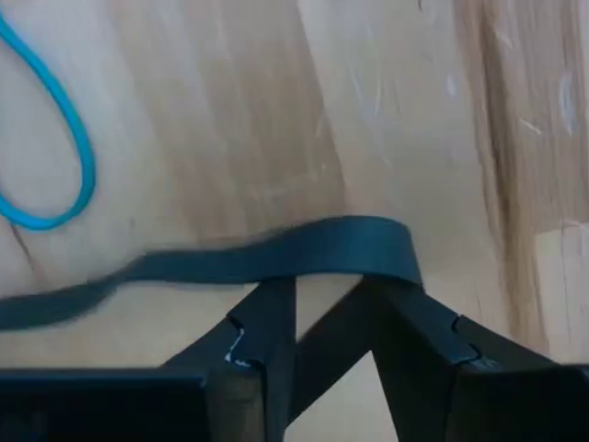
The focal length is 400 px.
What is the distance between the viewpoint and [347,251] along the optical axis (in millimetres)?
97

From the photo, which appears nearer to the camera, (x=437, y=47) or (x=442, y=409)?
(x=442, y=409)

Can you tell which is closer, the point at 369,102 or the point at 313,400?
the point at 369,102

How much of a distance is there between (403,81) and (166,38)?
0.06 m

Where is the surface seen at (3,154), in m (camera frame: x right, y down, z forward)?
(-0.078, -0.018, 0.107)

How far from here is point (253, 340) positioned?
0.215 ft

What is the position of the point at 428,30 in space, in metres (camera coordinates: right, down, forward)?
(0.030, -0.042, 0.088)

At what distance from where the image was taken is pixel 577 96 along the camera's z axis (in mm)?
88

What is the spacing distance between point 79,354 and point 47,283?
25 mm

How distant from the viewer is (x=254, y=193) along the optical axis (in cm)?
10.3

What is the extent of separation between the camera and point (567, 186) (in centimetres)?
9.5

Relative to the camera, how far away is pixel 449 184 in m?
0.10

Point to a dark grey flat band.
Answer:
(219, 269)

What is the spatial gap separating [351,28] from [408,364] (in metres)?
0.07

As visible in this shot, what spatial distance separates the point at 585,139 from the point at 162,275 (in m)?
0.11

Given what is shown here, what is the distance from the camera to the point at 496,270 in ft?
0.34

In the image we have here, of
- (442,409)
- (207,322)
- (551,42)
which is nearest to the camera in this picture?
(442,409)

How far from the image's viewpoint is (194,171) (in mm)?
103
